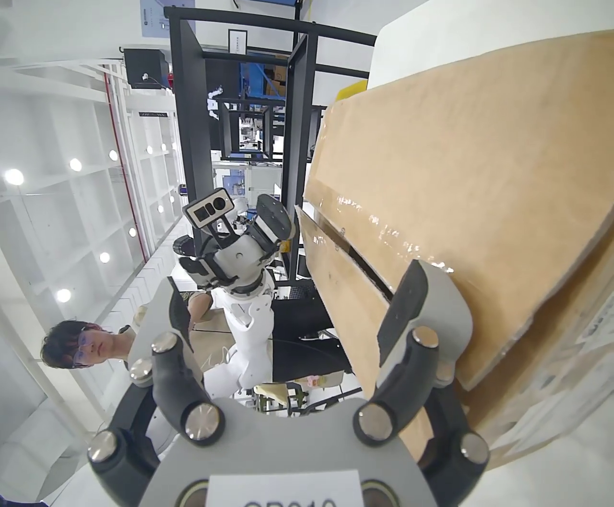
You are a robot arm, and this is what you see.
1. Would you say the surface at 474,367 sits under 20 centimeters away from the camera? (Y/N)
Y.
